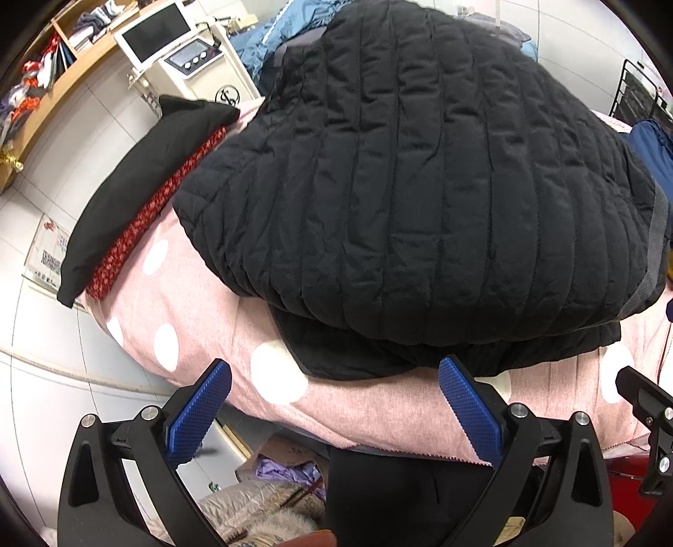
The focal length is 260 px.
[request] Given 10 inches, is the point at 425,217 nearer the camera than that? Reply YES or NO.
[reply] YES
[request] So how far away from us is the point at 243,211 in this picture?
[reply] 6.6 inches
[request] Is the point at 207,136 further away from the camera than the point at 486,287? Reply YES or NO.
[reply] YES
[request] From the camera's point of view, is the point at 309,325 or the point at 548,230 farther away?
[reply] The point at 309,325
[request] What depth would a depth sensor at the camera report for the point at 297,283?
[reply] 6.2 inches
